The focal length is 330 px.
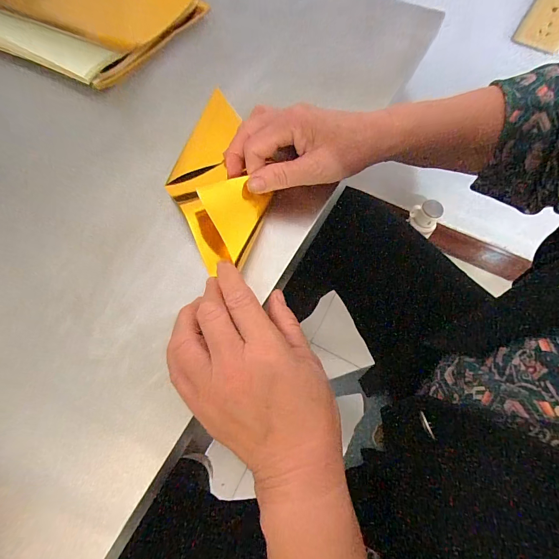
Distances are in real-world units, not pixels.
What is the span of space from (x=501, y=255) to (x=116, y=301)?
3.853 feet

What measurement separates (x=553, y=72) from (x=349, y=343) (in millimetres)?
815

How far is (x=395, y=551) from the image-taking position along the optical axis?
268 mm

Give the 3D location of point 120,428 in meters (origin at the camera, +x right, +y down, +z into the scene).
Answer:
(-0.109, 0.102, 0.228)

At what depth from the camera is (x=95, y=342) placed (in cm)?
25.3

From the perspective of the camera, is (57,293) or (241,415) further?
(57,293)

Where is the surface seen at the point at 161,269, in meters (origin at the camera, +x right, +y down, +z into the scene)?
(-0.101, -0.009, 0.284)

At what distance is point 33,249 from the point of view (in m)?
0.30

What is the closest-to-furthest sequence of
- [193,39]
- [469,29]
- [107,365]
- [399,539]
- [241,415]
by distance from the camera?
[241,415] < [107,365] < [399,539] < [193,39] < [469,29]

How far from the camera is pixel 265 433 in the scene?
200 mm

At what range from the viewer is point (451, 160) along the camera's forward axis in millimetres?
326

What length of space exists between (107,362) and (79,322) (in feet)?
0.14

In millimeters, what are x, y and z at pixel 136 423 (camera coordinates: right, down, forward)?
(-98, 98, 227)

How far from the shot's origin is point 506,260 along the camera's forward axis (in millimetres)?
1077

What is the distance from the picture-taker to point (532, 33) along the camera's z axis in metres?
0.64

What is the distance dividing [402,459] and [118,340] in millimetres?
283

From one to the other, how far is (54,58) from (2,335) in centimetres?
31.3

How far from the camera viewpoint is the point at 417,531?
277 millimetres

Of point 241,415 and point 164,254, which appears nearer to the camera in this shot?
point 241,415

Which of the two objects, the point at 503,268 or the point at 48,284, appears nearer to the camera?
the point at 48,284

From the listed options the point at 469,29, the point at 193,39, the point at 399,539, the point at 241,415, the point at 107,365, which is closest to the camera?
the point at 241,415

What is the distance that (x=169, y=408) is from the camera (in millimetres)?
227

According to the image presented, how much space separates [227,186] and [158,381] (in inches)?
6.66
